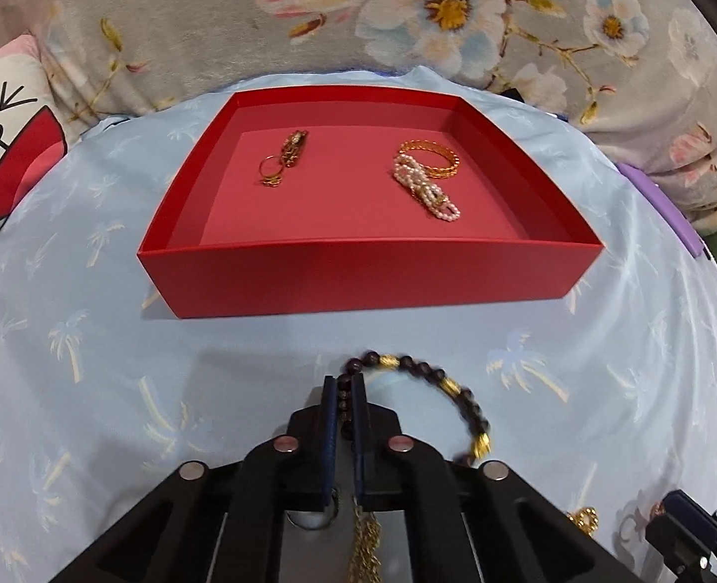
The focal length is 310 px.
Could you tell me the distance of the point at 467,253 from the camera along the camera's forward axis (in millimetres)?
127

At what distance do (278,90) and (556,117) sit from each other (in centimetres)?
49.7

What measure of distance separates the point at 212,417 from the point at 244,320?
5.1cm

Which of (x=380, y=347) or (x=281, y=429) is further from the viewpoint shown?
(x=380, y=347)

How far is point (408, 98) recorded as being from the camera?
276mm

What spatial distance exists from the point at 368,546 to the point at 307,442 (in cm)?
5.5

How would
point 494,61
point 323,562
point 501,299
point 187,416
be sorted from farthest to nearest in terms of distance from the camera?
point 494,61 > point 501,299 > point 187,416 > point 323,562

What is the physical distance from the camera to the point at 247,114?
0.26m

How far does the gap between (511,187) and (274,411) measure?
0.778 ft

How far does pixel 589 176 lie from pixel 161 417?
502mm

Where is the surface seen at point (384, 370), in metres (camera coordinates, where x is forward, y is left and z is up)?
(0.135, -0.012, -0.036)

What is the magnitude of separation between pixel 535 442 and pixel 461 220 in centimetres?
15.5

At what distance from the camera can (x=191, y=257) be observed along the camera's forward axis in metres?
0.11

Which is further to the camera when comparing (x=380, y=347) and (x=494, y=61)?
(x=494, y=61)

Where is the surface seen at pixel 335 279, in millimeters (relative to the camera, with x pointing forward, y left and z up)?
(131, 10, 5)

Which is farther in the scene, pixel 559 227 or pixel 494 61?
pixel 494 61

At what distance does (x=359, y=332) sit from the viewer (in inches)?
5.79

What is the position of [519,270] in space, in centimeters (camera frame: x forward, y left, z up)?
(14.2, -8.3, 1.1)

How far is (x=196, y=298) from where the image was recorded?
130 millimetres

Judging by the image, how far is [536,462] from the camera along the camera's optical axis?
10.9 centimetres

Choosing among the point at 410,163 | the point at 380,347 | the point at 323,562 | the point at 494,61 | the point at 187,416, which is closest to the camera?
the point at 323,562

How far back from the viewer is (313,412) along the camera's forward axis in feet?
0.31

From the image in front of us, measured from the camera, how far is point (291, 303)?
5.57 inches
